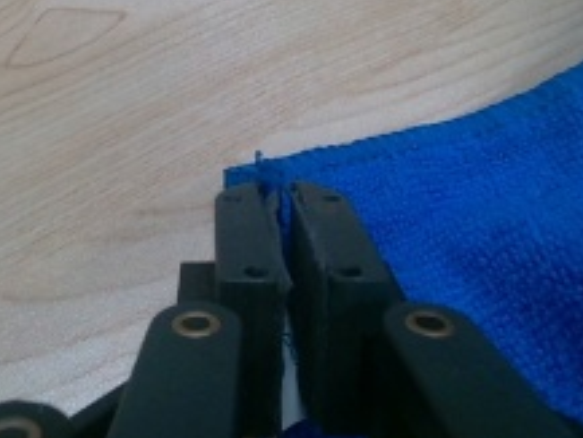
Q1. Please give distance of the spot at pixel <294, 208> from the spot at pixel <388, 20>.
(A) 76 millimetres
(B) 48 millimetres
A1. (A) 76 millimetres

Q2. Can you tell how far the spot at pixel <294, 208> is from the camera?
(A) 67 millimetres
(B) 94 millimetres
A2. (B) 94 millimetres

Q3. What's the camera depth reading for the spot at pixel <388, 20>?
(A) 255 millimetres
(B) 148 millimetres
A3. (B) 148 millimetres

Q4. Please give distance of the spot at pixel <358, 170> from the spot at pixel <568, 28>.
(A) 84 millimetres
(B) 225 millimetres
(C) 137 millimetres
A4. (A) 84 millimetres

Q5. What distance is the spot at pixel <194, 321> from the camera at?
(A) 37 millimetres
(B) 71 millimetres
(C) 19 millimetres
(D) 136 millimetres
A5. (B) 71 millimetres

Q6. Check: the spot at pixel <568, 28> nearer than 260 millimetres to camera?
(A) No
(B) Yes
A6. (B) Yes

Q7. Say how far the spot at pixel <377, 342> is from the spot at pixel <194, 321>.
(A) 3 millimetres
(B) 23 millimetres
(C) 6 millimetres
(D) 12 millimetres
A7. (B) 23 millimetres

